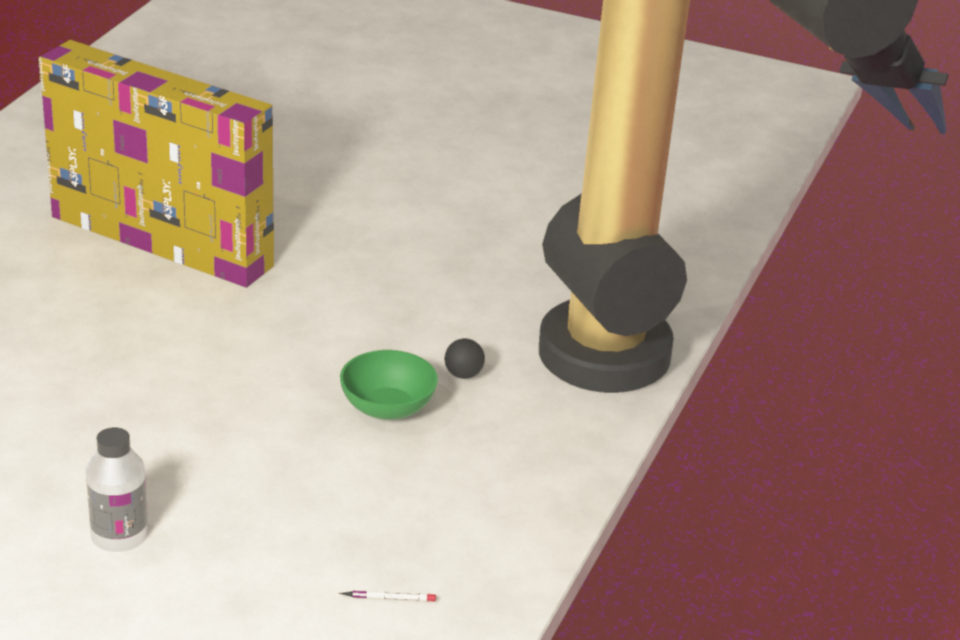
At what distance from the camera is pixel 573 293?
6.827 feet

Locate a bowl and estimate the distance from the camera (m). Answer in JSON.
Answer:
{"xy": [388, 383], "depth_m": 2.086}

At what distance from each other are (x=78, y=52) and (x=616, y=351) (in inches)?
27.07

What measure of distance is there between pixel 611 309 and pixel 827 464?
1.426 m

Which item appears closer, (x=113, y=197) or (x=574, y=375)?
(x=574, y=375)

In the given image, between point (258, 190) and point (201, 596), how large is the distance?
544 millimetres

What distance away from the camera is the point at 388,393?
6.810 feet

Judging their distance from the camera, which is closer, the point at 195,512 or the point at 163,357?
the point at 195,512

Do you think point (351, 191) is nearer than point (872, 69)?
No

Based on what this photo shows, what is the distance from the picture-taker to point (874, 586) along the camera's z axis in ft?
10.240

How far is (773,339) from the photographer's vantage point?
368.1cm

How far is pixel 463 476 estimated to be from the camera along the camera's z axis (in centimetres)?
197.3

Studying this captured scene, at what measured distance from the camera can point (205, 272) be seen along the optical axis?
225.5cm

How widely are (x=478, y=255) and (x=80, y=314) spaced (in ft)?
1.498

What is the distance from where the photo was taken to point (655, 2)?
6.199 feet

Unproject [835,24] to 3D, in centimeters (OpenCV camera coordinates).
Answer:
(33.5, -27.8, 190.0)

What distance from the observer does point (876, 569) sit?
3155mm

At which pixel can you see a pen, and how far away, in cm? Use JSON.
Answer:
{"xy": [390, 595], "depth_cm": 181.4}

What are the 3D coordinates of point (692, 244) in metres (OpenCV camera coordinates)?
(0.249, -0.088, 2.360)
